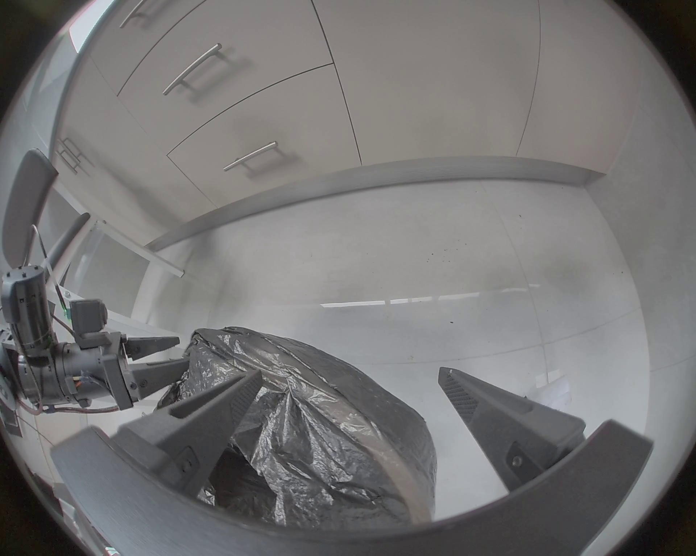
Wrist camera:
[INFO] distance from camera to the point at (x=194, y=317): 18.9 in
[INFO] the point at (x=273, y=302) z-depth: 16.8 in
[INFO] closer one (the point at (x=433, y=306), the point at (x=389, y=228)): The point at (x=433, y=306)
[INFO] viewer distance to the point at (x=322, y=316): 15.1 in
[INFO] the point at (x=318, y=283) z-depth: 16.5 in
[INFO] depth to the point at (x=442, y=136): 12.0 in
